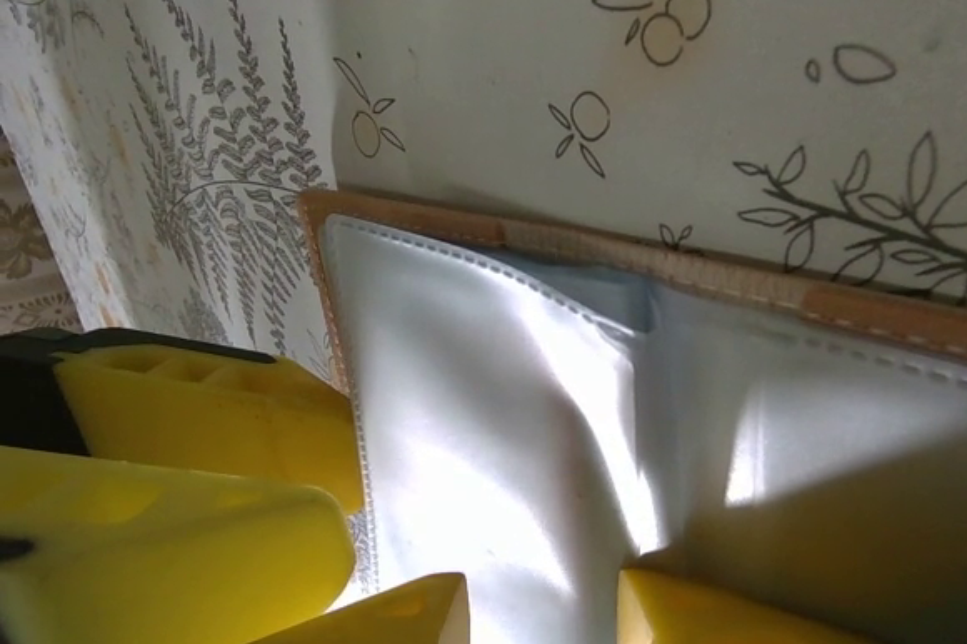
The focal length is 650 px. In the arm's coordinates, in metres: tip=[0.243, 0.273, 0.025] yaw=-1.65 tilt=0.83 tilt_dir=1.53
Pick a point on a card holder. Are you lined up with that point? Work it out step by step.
Card holder: at (934, 334)
Spot straight below the gripper: (590, 569)
Gap right in the picture: about 0.035 m
Gap up in the picture: about 0.049 m
Picture right, in the arm's axes = (cos(yaw), sin(yaw)) = (cos(-1.65), sin(-1.65)) = (-0.079, -0.997)
Picture up, in the arm's axes = (-sin(yaw), cos(yaw)) = (0.997, -0.079)
Move = gap right * picture right + gap up * picture up = 0.035 * (-0.079, -0.997) + 0.049 * (0.997, -0.079) = (0.046, -0.039) m
New position = tip + move = (0.243, 0.273) + (0.046, -0.039) = (0.289, 0.234) m
Distance to move = sqrt(0.046^2 + (-0.039)^2) = 0.060 m
Lined up (within 0.02 m)? 0.060 >= 0.02, so no
